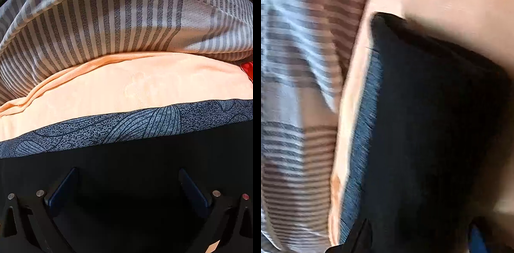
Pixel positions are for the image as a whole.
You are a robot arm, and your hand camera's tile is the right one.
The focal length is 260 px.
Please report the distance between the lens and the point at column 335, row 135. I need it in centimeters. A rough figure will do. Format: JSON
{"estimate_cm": 38}
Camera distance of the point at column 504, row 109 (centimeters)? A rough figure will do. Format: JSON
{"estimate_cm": 10}
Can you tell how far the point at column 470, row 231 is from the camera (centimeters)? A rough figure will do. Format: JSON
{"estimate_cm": 11}
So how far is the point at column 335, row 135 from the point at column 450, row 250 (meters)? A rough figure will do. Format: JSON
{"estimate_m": 0.28}
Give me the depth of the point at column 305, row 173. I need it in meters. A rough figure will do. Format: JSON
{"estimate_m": 0.39}
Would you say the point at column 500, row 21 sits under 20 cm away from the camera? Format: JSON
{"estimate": true}
